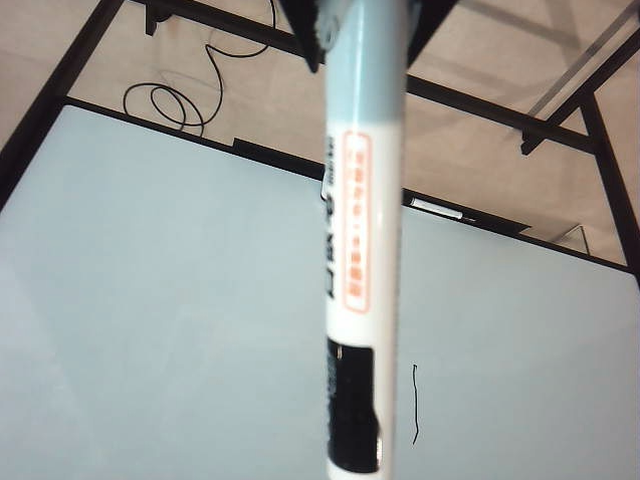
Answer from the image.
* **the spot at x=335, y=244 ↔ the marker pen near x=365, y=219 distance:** 9 mm
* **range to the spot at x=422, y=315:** 773 mm
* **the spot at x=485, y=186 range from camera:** 1860 mm
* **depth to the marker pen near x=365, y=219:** 88 mm
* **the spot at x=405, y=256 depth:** 824 mm
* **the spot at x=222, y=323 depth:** 650 mm
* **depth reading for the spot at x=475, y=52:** 1371 mm
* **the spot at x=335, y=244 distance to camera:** 92 mm
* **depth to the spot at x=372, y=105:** 83 mm
